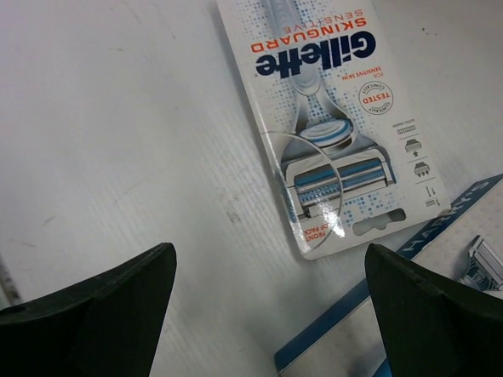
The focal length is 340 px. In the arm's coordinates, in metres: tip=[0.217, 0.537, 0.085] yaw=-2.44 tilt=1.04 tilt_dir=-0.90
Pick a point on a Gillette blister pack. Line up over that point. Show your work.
Gillette blister pack: at (354, 168)
Going straight down, the gripper lands at: (260, 250)
Offset right in the image: about 0.059 m
Offset up in the image: about 0.051 m
Image right, in the arm's axes = (cos(yaw), sin(yaw)) = (cos(-2.44), sin(-2.44)) = (-0.764, -0.645)
Image up, in the arm's axes = (-sin(yaw), cos(yaw)) = (0.645, -0.764)
Move = offset right * image right + offset up * image up = 0.059 * (-0.764, -0.645) + 0.051 * (0.645, -0.764) = (-0.012, -0.077) m
Goal = tip + move = (0.217, 0.537) + (-0.012, -0.077) = (0.205, 0.460) m
Distance to move = sqrt((-0.012)^2 + (-0.077)^2) = 0.078 m
Lined up before the move (within 0.02 m)? 0.078 >= 0.02, so no
